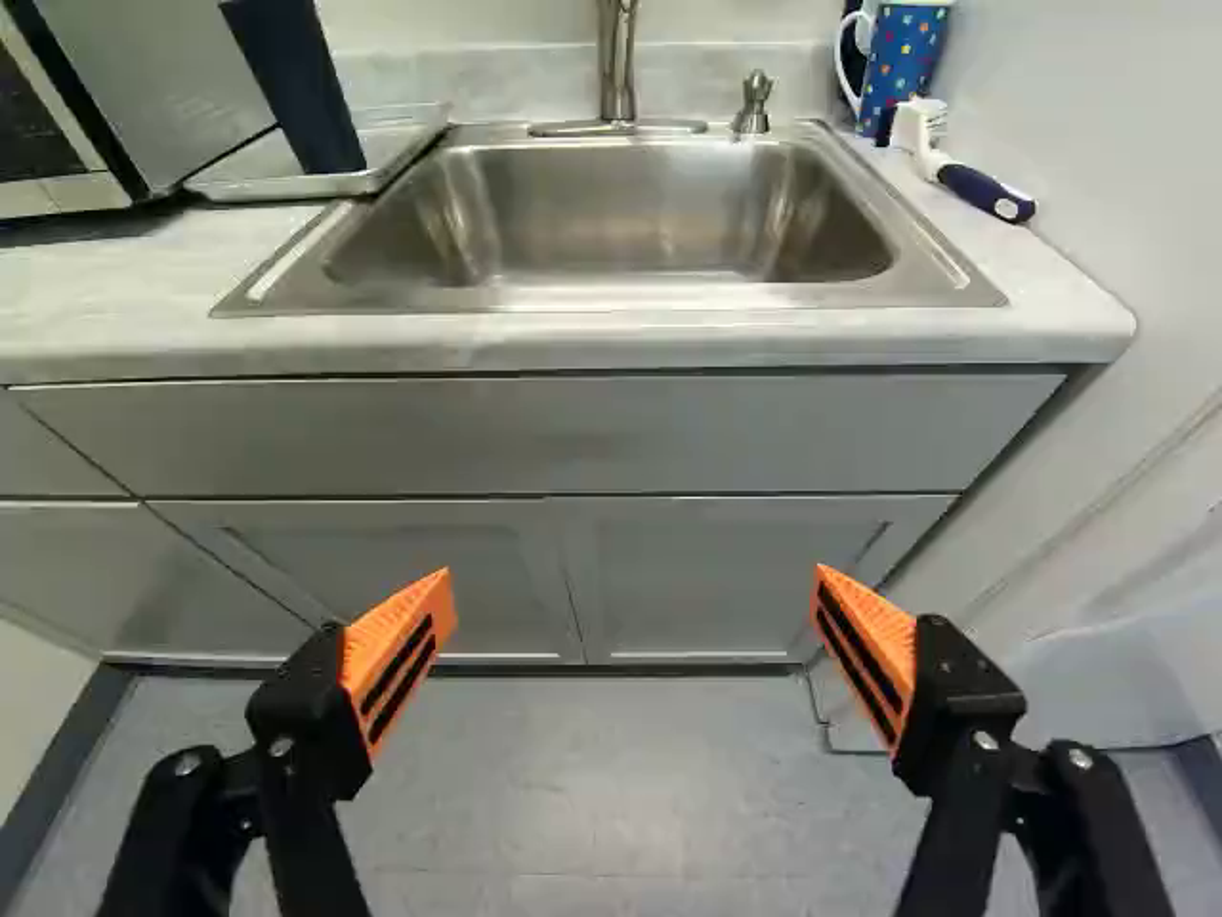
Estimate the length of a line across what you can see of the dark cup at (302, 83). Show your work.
True size ≈ 6.8 cm
Opposite edges: (266, 95), (335, 73)
Size in the image = √((335 - 266)² + (95 - 73)²) = 72 px
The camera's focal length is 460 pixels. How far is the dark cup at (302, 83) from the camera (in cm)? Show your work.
Distance = focal length · true size / size in the image = 460 · 6.8 / 72 = 43.4 cm
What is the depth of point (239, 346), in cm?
33.7
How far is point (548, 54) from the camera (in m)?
0.618
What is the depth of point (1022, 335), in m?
0.321
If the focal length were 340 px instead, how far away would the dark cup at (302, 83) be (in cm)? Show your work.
Distance = focal length · true size / size in the image = 340 · 6.8 / 72 = 32.1 cm
